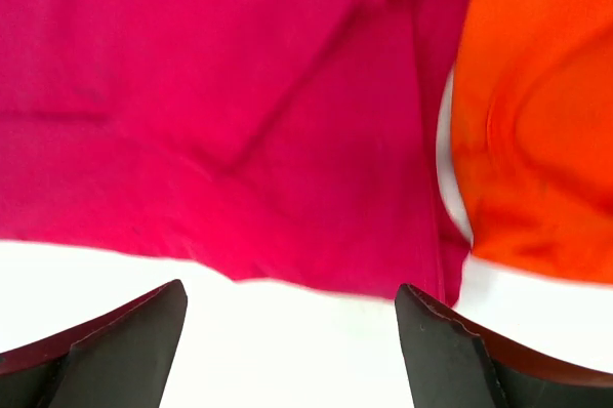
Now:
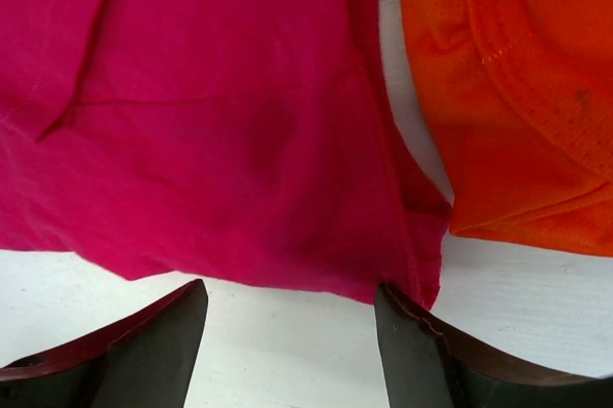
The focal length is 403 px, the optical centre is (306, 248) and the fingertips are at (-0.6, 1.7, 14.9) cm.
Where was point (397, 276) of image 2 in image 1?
[430, 288]
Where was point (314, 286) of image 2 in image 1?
[375, 295]
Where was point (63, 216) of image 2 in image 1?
[198, 232]
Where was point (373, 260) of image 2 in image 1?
[417, 277]
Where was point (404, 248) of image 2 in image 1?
[439, 269]
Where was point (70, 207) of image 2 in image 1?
[207, 225]
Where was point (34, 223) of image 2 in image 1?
[168, 237]
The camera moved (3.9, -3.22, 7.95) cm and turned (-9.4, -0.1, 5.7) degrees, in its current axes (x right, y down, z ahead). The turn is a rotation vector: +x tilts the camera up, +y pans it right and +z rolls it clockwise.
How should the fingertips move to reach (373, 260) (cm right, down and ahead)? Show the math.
Match in image 1: (417, 277)
Lens distortion: small
Corrected for the turn = (417, 277) rotated by (9.4, 0.1, -5.7) degrees = (417, 200)
Parallax in y = 200 − 260 = -60 px
Pixels from centre = 200 − 248 = -48 px
Depth = (focal length × move down − pixels from centre × move ahead) / parallax = (403 × (-3.22) − (-48) × 7.95) / (-60) = (-1297.66 − (-381.6)) / (-60) = -916.06 / (-60) = 15.3 cm
Right of the camera = (x − centre x) × depth / focal length = (373 − 306) × 15.3 / 403 = 2.5 cm
Down from the camera = (y − centre y) × depth / focal length = (260 − 248) × 15.3 / 403 = 0.5 cm
From the fingertips = (right, down, depth) − fingertips = (2.5, 0.5, 15.3) − (-0.6, 1.7, 14.9) = (3.1, -1.2, 0.4) cm
Would the fingertips close on that exact spot? maybe
